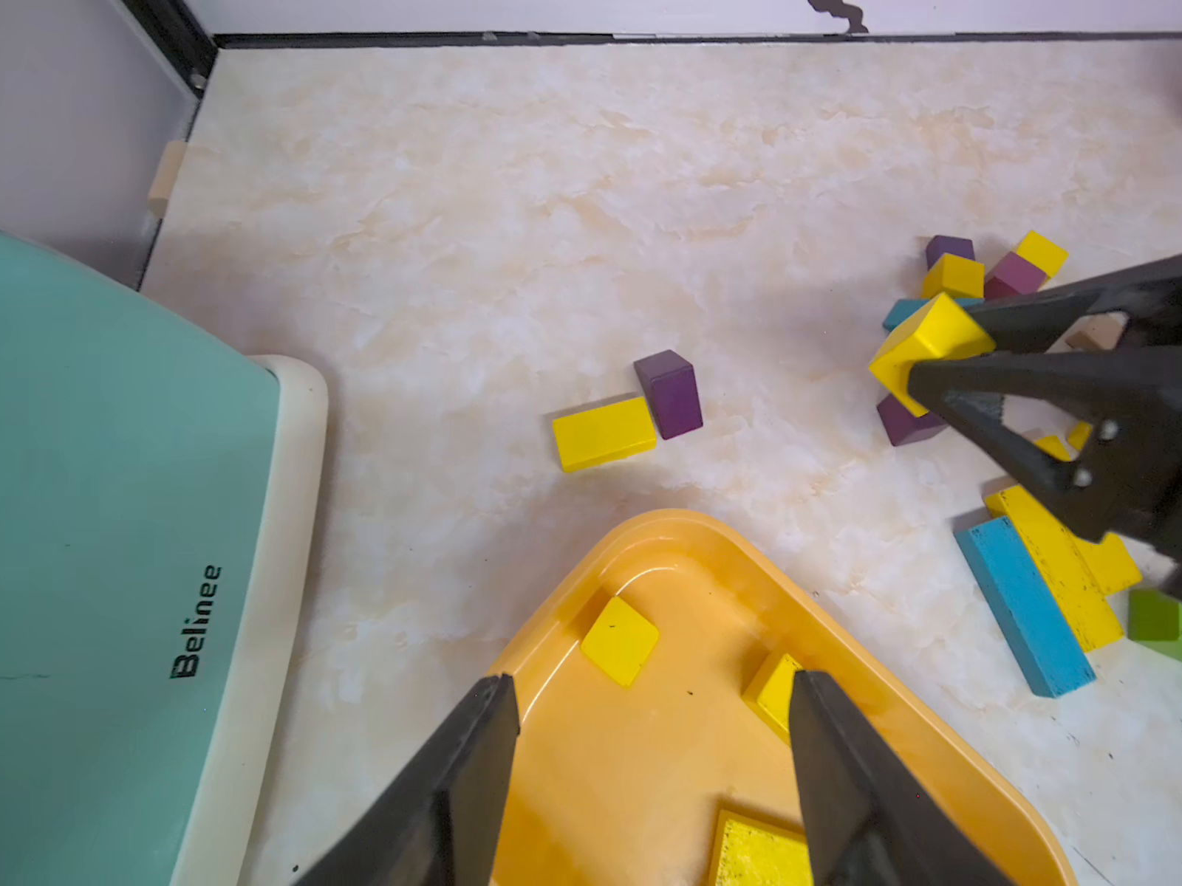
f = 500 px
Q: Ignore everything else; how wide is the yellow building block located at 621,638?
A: Around 0.030 m, I'd say.
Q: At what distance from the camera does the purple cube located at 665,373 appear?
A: I'd say 0.306 m.
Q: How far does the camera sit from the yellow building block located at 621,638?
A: Roughly 0.246 m.
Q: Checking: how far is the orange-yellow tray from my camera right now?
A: 0.252 m, roughly.
